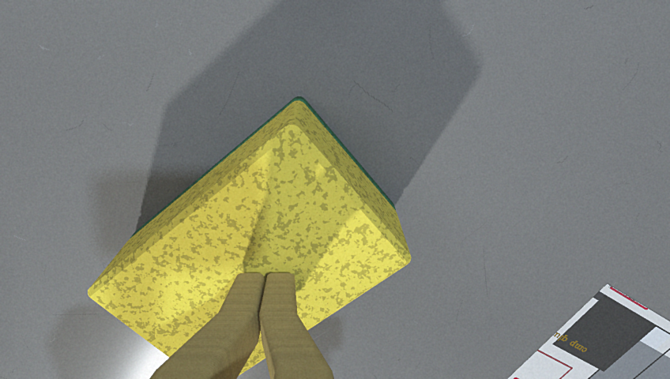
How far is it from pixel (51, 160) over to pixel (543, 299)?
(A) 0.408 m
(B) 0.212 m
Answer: (B) 0.212 m
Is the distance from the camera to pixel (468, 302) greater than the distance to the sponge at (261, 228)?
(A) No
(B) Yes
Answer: (B) Yes
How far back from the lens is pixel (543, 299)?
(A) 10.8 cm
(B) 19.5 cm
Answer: (B) 19.5 cm
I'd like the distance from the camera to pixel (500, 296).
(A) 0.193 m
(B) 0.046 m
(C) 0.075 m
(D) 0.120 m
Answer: (A) 0.193 m
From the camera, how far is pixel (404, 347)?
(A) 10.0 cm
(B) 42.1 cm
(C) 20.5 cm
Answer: (C) 20.5 cm
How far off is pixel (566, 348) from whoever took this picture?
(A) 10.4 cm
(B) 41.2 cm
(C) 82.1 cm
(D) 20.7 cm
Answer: (D) 20.7 cm
